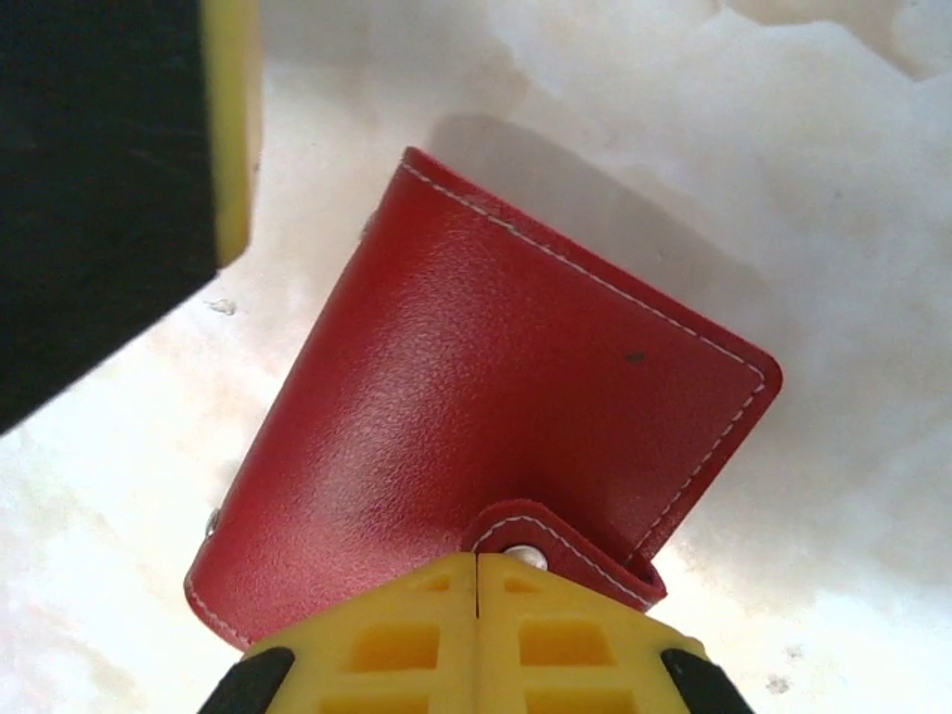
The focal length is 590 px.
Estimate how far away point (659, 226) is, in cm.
10.7
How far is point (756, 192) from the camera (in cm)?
10.3
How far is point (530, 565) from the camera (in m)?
0.09
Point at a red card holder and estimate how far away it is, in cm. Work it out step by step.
Position in the image: (494, 393)
Endpoints: (289, 376), (662, 585)
Span in the image = sqrt((662 - 289)**2 + (585 - 376)**2) = 428 px
True span ~ 7.3 cm
Distance from the camera = focal length * true span / span in the image = 590 * 7.3 / 428 = 10.1 cm
